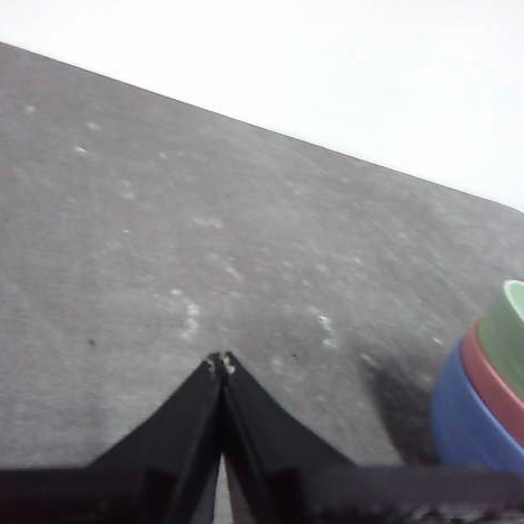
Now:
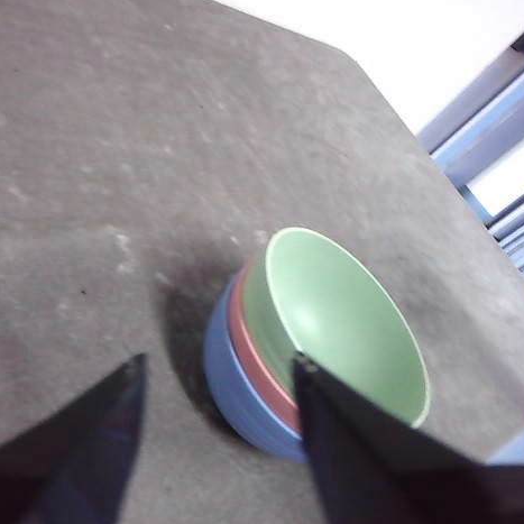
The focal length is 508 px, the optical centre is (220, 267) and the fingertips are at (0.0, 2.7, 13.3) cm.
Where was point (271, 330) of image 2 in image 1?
out of view
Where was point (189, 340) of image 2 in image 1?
[405, 421]
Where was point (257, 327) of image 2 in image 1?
[503, 355]
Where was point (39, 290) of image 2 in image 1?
[255, 345]
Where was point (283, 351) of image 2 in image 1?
out of view
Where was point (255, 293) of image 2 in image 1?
[496, 323]
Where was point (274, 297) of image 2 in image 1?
[523, 318]
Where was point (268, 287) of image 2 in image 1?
[514, 311]
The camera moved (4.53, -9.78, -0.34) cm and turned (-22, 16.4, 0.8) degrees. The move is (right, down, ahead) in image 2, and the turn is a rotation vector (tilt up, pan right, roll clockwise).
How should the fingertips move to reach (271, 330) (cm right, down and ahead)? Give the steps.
Match in image 1: out of view, so can't triangulate
Depth by eye ≈ 28.7 cm
Right of the camera = (x - centre x) · depth / focal length = (271 - 220) · 28.7 / 508 = 2.9 cm
Down from the camera = (y - centre y) · depth / focal length = (330 - 267) · 28.7 / 508 = 3.6 cm
From the fingertips = (right, down, depth) - fingertips = (2.9, 3.6, 28.7) - (0.0, 2.7, 13.3) = (2.9, 0.9, 15.4) cm
If I closed now, would that point be between the fingertips? no
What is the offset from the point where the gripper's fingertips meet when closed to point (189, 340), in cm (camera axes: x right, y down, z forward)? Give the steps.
Match in image 1: (405, 421)
Lens distortion: small
Without the rotation = (405, 421) rotated by (22, -16.4, -0.8) degrees = (247, 216)
Shift in y = 216 - 340 = -124 px
Pixels from centre = 216 - 267 = -51 px
Depth = (focal length · move down - pixels from centre · move ahead) / shift = (508 · (-9.78) - (-51) · (-0.34)) / (-124) = (-4968.24 - 17.34) / (-124) = -4985.58 / (-124) = 40.2 cm
Right of the camera = (x - centre x) · depth / focal length = (189 - 220) · 40.2 / 508 = -2.5 cm
Down from the camera = (y - centre y) · depth / focal length = (340 - 267) · 40.2 / 508 = 5.8 cm
From the fingertips = (right, down, depth) - fingertips = (-2.5, 5.8, 40.2) - (0.0, 2.7, 13.3) = (-2.5, 3.1, 26.9) cm
If I closed now, would that point be between the fingertips? no
